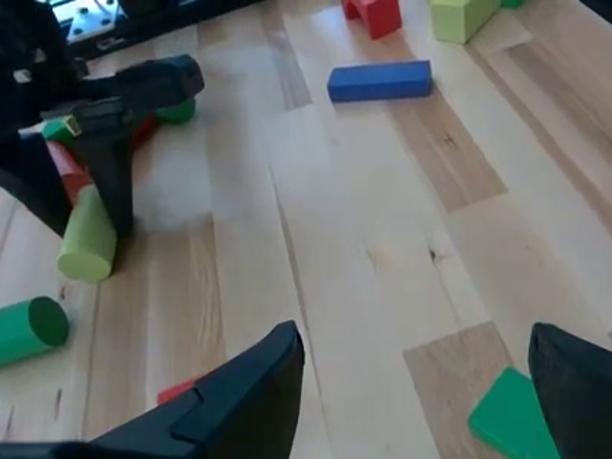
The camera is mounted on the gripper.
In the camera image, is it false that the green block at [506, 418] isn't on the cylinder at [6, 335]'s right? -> yes
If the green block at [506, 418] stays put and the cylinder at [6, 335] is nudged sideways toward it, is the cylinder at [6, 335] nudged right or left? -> right
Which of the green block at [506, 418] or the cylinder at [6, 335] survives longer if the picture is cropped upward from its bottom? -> the cylinder
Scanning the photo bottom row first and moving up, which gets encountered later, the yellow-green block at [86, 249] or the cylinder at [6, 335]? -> the yellow-green block
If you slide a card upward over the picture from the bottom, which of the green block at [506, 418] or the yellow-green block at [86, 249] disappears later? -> the yellow-green block
